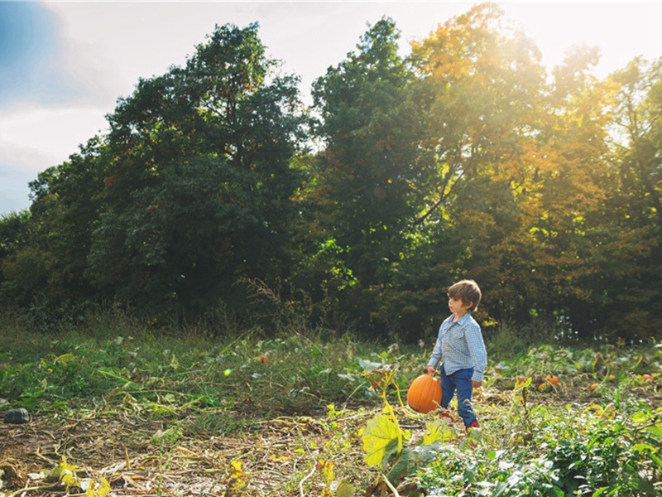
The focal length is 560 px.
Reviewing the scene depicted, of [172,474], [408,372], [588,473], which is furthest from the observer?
[408,372]

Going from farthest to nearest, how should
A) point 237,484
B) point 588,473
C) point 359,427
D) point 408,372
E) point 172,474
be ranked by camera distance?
point 408,372 → point 359,427 → point 172,474 → point 237,484 → point 588,473

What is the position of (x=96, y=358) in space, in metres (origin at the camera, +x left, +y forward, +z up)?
(2.69, 6.48, -1.26)

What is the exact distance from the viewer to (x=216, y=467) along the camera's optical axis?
129 inches

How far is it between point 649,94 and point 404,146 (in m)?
8.21

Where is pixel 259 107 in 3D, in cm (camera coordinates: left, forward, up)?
(197, 1549, 387)

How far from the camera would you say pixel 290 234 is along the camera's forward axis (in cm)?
1533

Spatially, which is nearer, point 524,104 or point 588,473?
point 588,473

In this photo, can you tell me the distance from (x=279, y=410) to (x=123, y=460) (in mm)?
1577

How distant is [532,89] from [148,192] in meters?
10.1

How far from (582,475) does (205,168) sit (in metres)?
13.0

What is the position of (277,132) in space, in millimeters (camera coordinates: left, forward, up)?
(1483, 15680, 3208)

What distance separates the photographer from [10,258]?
23.1 metres

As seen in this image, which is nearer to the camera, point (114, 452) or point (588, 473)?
point (588, 473)

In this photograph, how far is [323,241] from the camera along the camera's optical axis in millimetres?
15742

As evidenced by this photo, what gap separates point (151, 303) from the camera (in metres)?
15.3

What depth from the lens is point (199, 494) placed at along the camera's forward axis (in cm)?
288

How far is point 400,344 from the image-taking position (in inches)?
423

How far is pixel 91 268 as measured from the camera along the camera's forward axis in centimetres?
1614

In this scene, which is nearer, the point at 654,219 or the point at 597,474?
the point at 597,474

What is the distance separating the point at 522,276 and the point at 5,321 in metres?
11.6

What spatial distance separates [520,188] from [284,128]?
263 inches

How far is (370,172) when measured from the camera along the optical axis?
14.5 meters
